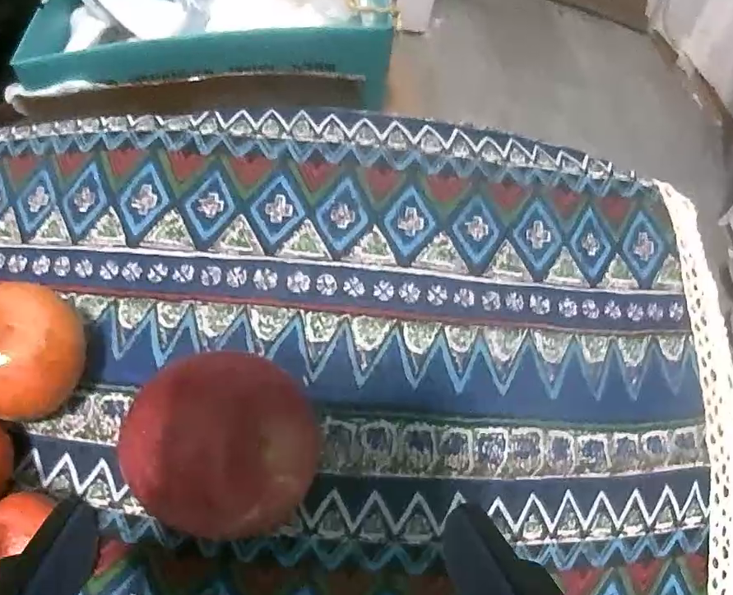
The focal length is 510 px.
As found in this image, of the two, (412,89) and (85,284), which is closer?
(85,284)

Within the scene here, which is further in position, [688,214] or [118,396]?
[688,214]

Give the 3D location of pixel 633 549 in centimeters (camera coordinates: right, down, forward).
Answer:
(13.4, 11.1, 19.7)

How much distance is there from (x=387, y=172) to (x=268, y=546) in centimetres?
20.3

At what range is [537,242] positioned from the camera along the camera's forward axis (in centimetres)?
27.7

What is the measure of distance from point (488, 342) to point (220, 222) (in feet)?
0.500

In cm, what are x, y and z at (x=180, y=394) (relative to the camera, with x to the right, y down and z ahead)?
(-6.3, 3.2, 16.3)

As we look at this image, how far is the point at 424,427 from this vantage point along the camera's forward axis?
0.747 feet

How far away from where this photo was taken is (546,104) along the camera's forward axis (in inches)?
39.70

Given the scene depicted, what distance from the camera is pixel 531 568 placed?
8.5 centimetres

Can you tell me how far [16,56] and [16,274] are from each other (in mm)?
279

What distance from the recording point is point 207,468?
0.493 ft

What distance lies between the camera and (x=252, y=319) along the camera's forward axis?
0.244 m

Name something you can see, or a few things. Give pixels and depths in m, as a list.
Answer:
- red apple (219,445): 0.156 m

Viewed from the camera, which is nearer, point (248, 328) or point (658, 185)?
point (248, 328)

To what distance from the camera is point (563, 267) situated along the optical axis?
0.896ft

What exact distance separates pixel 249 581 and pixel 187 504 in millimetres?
66

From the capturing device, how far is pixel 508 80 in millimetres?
1032
